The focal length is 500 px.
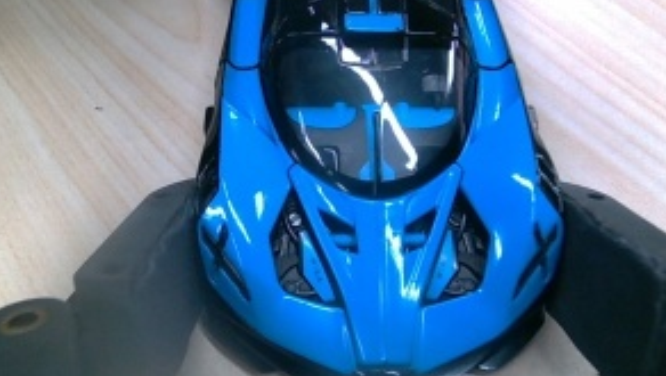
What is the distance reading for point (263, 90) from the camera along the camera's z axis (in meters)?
0.09

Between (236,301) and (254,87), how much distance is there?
38 mm

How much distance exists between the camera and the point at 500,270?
77 mm

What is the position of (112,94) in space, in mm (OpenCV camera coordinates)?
(-58, -25, 129)

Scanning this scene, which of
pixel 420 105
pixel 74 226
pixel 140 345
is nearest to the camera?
pixel 140 345

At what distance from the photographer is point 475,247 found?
7.9 centimetres

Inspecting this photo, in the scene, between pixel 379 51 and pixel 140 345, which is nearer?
pixel 140 345

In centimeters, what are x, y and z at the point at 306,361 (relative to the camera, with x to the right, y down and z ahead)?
(-0.4, 2.6, 7.4)

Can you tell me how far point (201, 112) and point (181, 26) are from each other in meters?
0.03

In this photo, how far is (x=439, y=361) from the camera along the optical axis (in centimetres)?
7.3

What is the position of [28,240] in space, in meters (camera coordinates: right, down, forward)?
(-0.067, 0.012, 0.108)

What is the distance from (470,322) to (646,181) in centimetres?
7.3

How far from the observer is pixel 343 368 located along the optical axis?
2.86 inches

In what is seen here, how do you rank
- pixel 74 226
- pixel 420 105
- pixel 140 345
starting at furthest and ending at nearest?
pixel 74 226 > pixel 420 105 > pixel 140 345

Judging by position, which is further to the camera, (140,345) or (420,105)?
(420,105)

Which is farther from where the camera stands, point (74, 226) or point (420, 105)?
point (74, 226)

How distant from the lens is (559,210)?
0.261 ft

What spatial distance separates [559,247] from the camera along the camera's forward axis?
7.9 centimetres

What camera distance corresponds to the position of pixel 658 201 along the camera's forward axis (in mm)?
116

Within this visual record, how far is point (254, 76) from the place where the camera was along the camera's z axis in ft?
0.30

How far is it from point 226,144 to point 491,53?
0.174 feet

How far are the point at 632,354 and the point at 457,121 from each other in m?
0.04

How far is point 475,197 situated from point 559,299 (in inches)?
0.87
